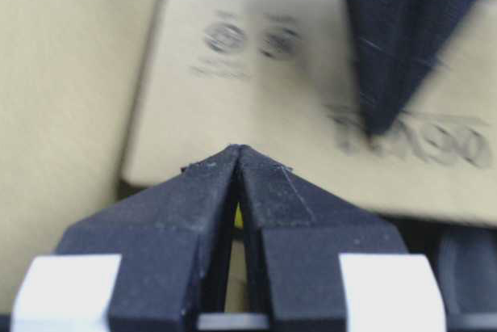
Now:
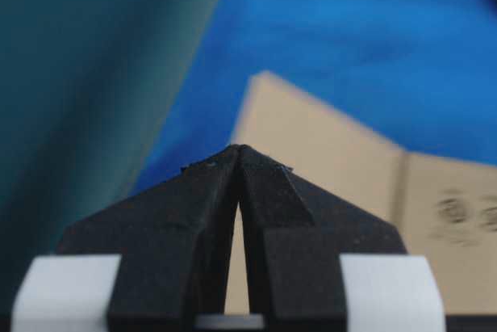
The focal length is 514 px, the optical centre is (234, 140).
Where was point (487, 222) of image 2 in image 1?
[261, 47]
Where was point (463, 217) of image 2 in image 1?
[232, 45]
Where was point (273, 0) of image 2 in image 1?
out of view
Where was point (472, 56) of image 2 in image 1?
out of view
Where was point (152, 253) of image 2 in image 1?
on the gripper
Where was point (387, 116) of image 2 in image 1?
out of view
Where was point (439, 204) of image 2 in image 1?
[203, 32]
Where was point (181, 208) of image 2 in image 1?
on the gripper
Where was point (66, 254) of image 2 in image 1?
on the gripper
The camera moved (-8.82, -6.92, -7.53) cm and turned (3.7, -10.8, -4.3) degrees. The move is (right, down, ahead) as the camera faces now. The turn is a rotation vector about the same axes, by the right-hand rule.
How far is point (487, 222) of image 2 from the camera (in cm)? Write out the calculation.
Same point in image 1: (261, 47)
Lens distortion: small
Without the rotation = (261, 47) rotated by (-3.7, 10.8, 4.3) degrees = (365, 85)
Parallax in y = 85 − 222 = -137 px
Pixels from centre = 85 − 140 = -55 px
Depth = (focal length × move down − pixels from centre × move ahead) ÷ parallax = (514 × (-6.92) − (-55) × (-7.53)) ÷ (-137) = (-3556.88 − 414.15) ÷ (-137) = -3971.03 ÷ (-137) = 29.0 cm
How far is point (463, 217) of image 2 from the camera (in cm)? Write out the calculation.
Same point in image 1: (232, 45)
Lens distortion: small
Without the rotation = (232, 45) rotated by (-3.7, 10.8, 4.3) degrees = (335, 81)
Parallax in y = 81 − 217 = -136 px
Pixels from centre = 81 − 140 = -59 px
Depth = (focal length × move down − pixels from centre × move ahead) ÷ parallax = (514 × (-6.92) − (-59) × (-7.53)) ÷ (-136) = (-3556.88 − 444.27) ÷ (-136) = -4001.15 ÷ (-136) = 29.4 cm
